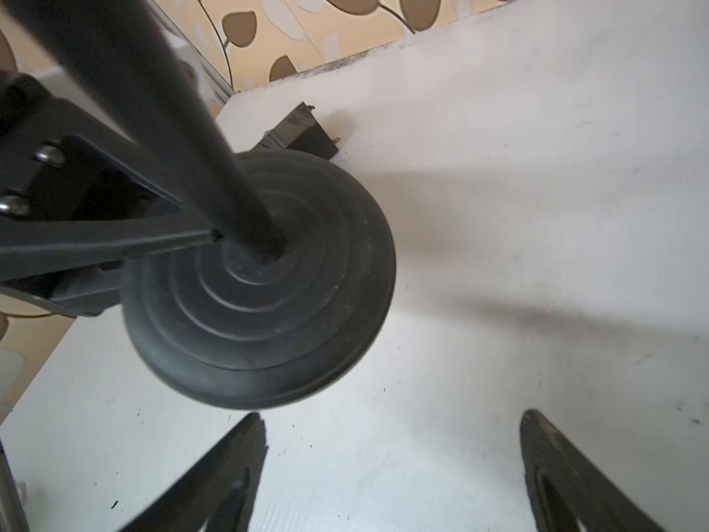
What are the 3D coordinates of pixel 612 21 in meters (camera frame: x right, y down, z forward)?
(0.241, -0.214, 0.248)

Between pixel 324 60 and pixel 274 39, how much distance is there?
0.10 m

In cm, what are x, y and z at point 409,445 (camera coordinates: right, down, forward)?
(3.7, 10.8, 19.2)

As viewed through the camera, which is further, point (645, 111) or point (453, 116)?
point (453, 116)

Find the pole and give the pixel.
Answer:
(161, 115)

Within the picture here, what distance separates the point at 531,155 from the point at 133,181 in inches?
10.48

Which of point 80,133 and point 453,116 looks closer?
point 80,133

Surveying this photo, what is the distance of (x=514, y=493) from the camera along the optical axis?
0.500 ft

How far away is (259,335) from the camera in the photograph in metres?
0.11

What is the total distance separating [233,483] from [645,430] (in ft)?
0.60

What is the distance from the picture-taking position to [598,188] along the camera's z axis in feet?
0.63

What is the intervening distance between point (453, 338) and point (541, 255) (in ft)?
0.27

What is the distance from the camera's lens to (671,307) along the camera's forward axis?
146 millimetres

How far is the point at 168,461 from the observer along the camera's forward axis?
0.30 meters

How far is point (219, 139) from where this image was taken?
0.238 ft

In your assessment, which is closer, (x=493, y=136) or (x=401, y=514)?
(x=401, y=514)

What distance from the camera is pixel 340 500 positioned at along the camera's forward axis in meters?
0.20

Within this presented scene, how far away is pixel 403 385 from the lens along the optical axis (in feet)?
0.69
